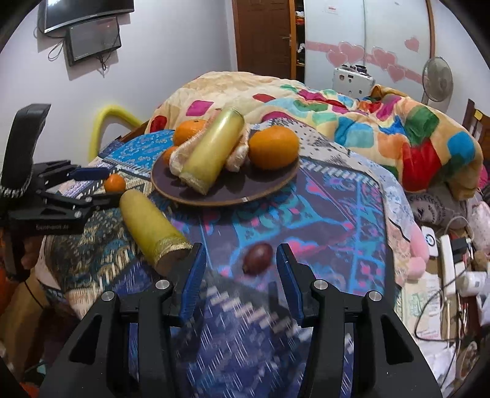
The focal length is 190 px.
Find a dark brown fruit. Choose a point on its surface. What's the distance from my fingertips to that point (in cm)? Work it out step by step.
Where the fingertips would meet: at (240, 255), depth ~ 12.9 cm
Dark brown fruit: at (258, 258), depth ~ 14.2 cm
Forward = object depth - fingertip depth = 14.2 - 12.9 = 1.3 cm
Right of the fingertips ~ 1.3 cm
Down from the fingertips ~ 0.6 cm
Total distance = sqrt(forward**2 + right**2 + down**2) = sqrt(1.3**2 + 1.3**2 + 0.6**2) = 1.9 cm
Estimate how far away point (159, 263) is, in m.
0.116
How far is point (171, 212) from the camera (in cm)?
20.1
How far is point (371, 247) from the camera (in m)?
0.146
